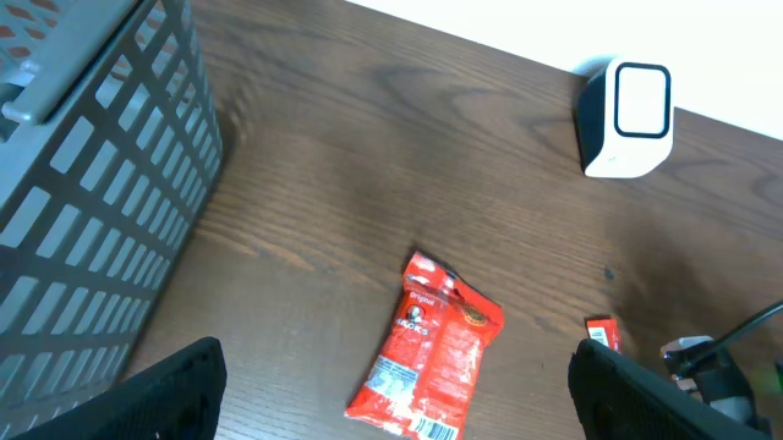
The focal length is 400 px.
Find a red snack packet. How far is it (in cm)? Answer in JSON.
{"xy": [411, 401], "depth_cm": 35.9}
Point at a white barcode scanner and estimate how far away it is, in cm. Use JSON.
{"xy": [624, 105], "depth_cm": 44.6}
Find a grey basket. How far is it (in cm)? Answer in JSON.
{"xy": [113, 147], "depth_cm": 20.2}
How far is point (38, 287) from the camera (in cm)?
18.3
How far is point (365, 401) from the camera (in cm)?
36.4
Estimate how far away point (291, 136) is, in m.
0.453
